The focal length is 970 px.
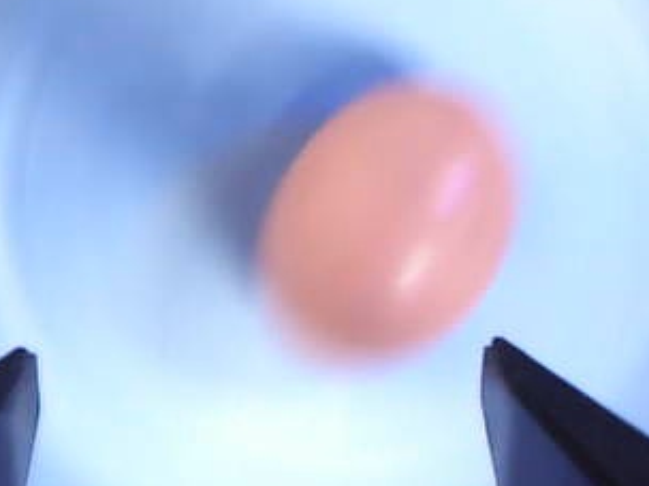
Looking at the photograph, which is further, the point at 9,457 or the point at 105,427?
the point at 105,427

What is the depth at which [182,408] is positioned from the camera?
23.2 centimetres

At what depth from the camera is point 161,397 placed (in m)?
0.23

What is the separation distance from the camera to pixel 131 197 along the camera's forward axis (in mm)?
238

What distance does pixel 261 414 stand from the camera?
0.24 m

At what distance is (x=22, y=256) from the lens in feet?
0.75

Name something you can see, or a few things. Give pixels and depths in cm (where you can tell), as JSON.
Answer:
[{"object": "egg", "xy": [387, 222]}, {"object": "plate", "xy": [56, 116], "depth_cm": 23.9}]

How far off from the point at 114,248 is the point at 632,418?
0.421 ft

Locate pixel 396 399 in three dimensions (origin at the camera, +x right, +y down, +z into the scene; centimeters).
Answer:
(1.7, 3.7, 23.7)

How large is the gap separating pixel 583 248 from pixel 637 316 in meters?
0.02

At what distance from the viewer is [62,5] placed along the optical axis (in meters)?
0.24

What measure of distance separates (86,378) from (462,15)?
129 millimetres

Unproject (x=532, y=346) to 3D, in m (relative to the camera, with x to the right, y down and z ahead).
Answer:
(0.050, 0.024, 0.241)

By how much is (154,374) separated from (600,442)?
0.15 m

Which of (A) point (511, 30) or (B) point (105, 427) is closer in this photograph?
(B) point (105, 427)

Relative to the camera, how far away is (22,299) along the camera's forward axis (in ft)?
0.74

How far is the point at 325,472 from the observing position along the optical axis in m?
0.23
